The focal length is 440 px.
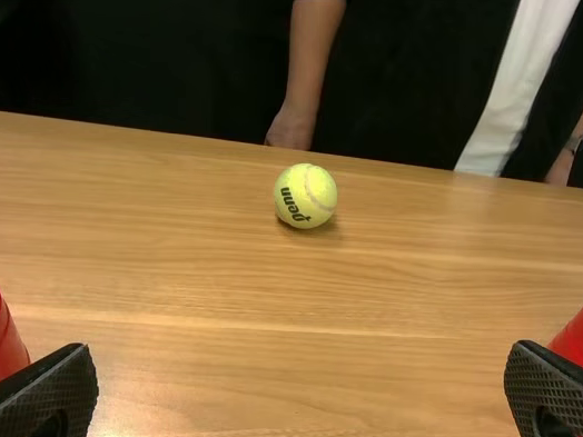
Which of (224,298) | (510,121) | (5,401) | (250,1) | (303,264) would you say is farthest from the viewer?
(510,121)

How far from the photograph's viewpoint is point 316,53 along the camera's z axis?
2.048ft

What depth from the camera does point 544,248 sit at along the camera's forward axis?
49.7cm

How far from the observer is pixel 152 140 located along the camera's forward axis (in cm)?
56.2

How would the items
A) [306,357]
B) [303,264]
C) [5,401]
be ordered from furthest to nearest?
1. [303,264]
2. [306,357]
3. [5,401]

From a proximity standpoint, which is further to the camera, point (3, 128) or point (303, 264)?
point (3, 128)

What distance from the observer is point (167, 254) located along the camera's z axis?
1.211 ft

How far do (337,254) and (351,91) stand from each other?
322 millimetres

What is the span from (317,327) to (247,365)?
2.55 inches

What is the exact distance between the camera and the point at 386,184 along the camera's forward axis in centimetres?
57.6

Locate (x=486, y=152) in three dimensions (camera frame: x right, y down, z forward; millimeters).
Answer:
(312, -105, 691)

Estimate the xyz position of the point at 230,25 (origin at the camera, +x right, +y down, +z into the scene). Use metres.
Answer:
(-0.082, -0.262, 0.588)

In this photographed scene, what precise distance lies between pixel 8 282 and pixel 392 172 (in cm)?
47.0

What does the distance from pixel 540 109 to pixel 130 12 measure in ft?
2.016

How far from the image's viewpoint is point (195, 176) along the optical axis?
1.639 feet

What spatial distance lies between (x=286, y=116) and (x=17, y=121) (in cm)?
35.9

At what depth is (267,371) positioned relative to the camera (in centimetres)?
28.1

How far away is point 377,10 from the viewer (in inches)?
23.32

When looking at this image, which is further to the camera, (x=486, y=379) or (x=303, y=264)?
(x=303, y=264)

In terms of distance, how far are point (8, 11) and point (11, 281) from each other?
1.359 feet

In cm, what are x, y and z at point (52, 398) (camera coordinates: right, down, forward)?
(-3.8, 2.9, 6.9)

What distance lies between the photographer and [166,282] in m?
0.337

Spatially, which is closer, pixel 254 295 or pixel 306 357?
pixel 306 357
